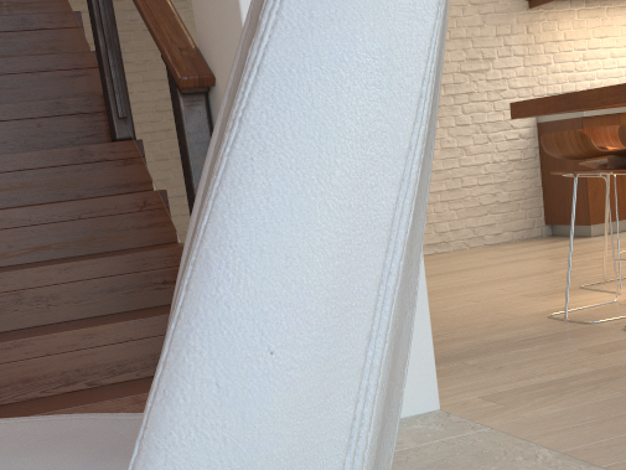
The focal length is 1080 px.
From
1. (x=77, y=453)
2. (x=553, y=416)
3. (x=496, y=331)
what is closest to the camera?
(x=77, y=453)

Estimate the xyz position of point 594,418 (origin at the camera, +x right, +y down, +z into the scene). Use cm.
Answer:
(77, 49, 288)

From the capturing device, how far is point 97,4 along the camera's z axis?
14.0 feet

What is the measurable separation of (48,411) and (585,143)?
7.64ft

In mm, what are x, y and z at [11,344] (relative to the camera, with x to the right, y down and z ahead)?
(-912, 337, 3371)

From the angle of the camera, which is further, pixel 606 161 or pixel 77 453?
pixel 606 161

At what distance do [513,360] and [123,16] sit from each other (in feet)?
5.92

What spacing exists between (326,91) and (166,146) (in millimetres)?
3088

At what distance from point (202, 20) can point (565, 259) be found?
12.8 ft

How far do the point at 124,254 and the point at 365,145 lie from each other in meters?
3.12

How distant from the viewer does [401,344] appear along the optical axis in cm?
74

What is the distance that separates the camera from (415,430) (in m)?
3.00

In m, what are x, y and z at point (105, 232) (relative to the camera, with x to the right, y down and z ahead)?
(-0.73, 0.00, 3.96)

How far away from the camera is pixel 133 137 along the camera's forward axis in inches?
165

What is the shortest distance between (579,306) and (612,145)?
98cm

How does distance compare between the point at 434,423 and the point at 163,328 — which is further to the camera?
the point at 163,328

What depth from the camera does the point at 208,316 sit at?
66 centimetres

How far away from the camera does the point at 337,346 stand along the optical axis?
0.68 metres

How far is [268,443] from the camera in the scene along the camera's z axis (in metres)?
0.66

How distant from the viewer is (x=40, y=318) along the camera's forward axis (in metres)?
3.64

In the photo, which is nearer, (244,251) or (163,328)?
(244,251)

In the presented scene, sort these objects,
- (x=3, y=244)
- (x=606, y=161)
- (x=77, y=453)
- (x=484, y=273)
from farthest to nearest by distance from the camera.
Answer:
(x=484, y=273) > (x=606, y=161) > (x=3, y=244) > (x=77, y=453)

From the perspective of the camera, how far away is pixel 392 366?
0.72 meters
